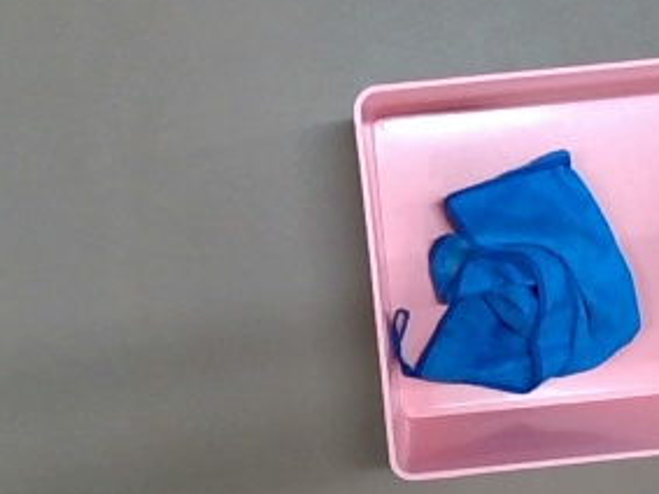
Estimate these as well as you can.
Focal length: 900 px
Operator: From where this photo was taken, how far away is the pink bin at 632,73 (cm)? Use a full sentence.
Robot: The z-distance from the camera to the pink bin at 632,73 is 55.9 cm.
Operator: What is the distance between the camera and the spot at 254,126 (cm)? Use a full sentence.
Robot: The spot at 254,126 is at a depth of 63.8 cm.
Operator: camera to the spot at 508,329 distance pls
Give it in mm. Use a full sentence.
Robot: The camera sees the spot at 508,329 at a depth of 620 mm.
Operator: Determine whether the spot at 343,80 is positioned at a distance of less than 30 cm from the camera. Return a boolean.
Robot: false
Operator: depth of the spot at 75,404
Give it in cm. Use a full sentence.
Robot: The camera sees the spot at 75,404 at a depth of 66.5 cm.
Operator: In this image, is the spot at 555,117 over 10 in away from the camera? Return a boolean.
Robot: true
